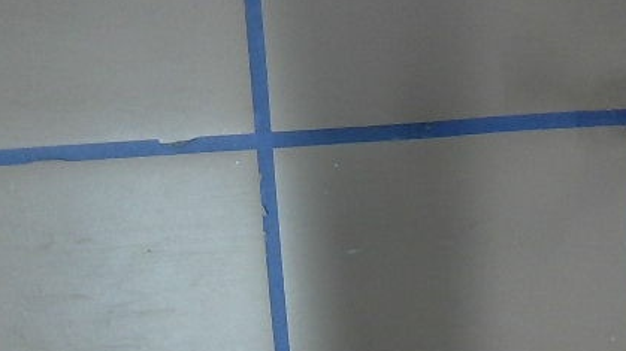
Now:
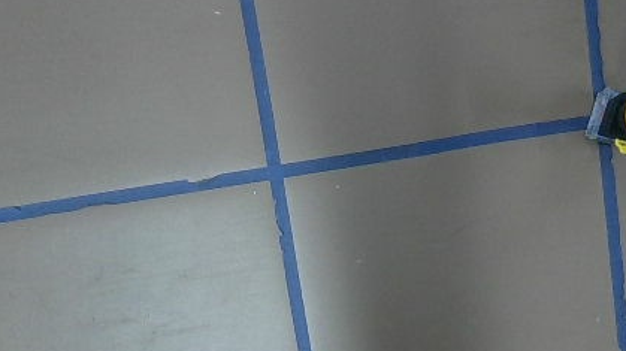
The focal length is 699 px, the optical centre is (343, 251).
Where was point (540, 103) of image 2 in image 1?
[583, 88]
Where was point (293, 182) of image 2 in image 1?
[284, 155]
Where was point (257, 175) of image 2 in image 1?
[242, 142]
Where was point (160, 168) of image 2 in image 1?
[127, 123]
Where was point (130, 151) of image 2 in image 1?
[91, 100]
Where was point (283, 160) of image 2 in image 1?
[274, 127]
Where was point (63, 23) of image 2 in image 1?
out of view
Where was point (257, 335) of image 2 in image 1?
[229, 324]
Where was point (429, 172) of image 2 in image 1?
[444, 157]
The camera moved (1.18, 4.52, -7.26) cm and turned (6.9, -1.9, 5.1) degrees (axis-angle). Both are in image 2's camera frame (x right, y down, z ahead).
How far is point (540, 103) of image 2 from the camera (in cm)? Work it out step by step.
Same point in image 1: (583, 88)
Lens distortion: small
Corrected for the turn = (583, 88) rotated by (-6.9, 1.9, -5.1) degrees = (592, 152)
Disparity in x = 592 - 540 = 52 px
Pixels from centre = 592 - 343 = 249 px
Depth = (focal length · move right - pixels from centre · move ahead) / disparity = (699 · 1.18 - 249 · (-7.26)) / 52 = (824.82 - (-1807.74)) / 52 = 2632.56 / 52 = 50.6 cm
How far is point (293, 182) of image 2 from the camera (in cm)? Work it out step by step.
Same point in image 1: (284, 155)
Lens distortion: small
Corrected for the turn = (284, 155) rotated by (-6.9, 1.9, -5.1) degrees = (303, 244)
Disparity in y = 244 - 182 = 62 px
Pixels from centre = 244 - 251 = -7 px
Depth = (focal length · move down - pixels from centre · move ahead) / disparity = (699 · 4.52 - (-7) · (-7.26)) / 62 = (3159.48 - 50.82) / 62 = 3108.66 / 62 = 50.1 cm
